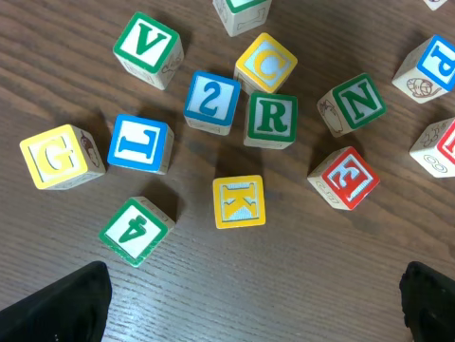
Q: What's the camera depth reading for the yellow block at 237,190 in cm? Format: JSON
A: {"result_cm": 18.5}
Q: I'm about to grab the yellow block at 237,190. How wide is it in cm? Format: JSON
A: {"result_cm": 3.0}
